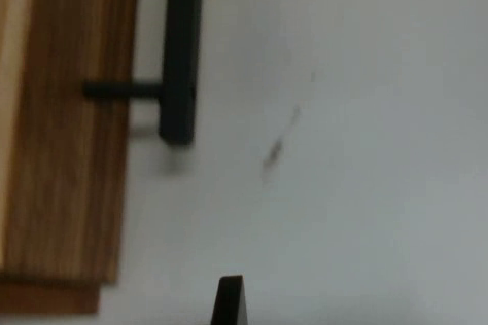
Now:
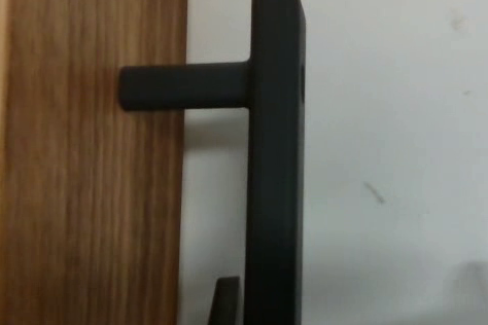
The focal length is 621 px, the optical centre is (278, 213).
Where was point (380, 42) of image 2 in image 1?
out of view
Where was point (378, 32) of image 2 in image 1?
out of view
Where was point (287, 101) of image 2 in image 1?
out of view
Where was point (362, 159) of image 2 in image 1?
out of view
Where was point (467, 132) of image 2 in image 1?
out of view
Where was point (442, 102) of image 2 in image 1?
out of view
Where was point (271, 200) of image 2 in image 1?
out of view
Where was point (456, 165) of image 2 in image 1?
out of view
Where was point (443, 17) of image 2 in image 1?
out of view
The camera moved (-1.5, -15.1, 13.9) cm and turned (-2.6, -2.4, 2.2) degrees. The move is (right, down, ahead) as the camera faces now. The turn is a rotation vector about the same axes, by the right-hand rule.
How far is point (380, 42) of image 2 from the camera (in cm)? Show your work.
Same point in image 1: out of view, so can't triangulate
Depth by eye ≈ 22.3 cm
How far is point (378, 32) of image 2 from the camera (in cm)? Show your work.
Same point in image 1: out of view, so can't triangulate
Depth by eye ≈ 22.4 cm
